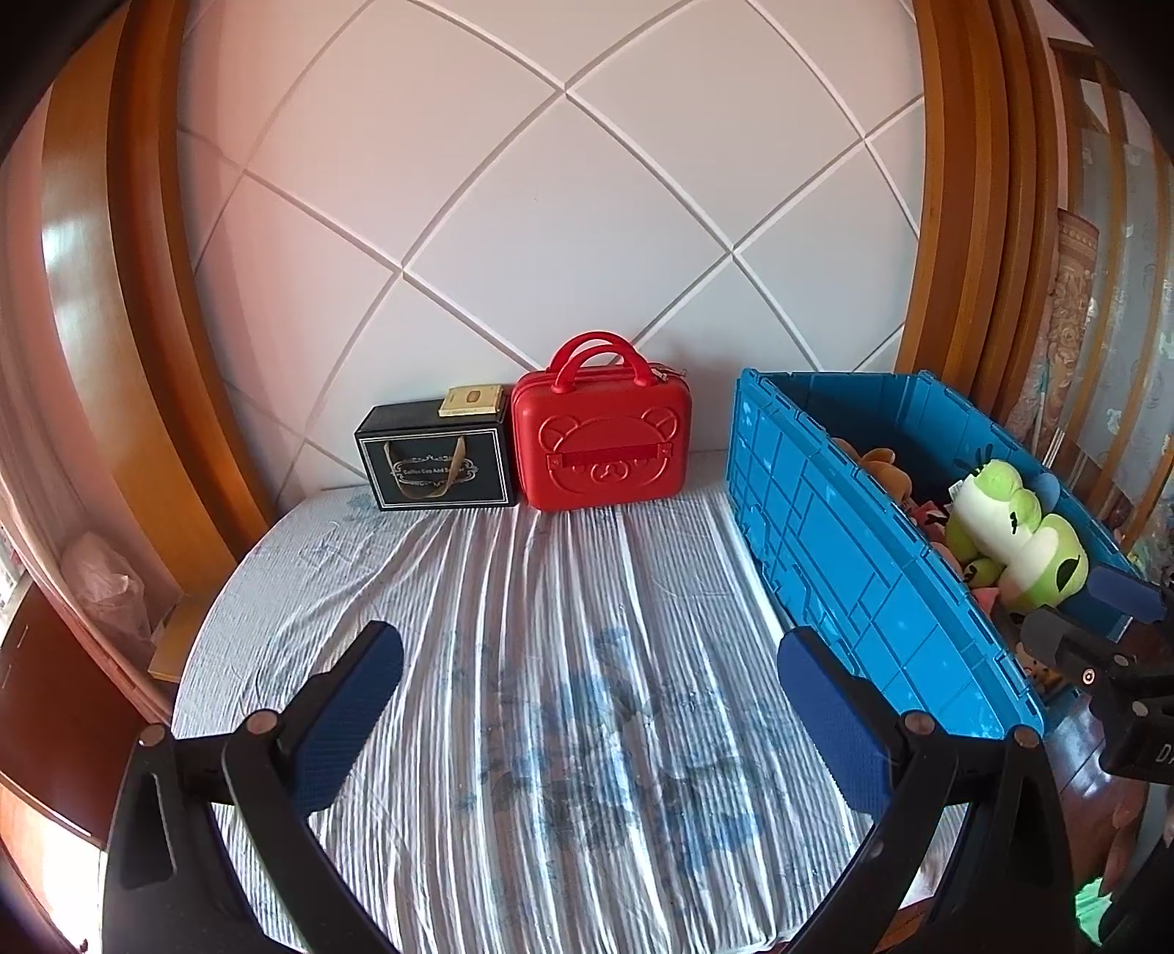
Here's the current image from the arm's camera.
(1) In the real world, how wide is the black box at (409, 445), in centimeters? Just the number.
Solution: 19.9
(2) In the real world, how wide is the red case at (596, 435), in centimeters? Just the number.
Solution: 29.2
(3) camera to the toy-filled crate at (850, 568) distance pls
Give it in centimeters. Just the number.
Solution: 38.9
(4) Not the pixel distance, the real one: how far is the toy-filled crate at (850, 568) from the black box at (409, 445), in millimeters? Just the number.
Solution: 692
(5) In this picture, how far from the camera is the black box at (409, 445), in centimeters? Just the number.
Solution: 74.5
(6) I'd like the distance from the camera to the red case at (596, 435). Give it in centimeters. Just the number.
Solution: 71.4
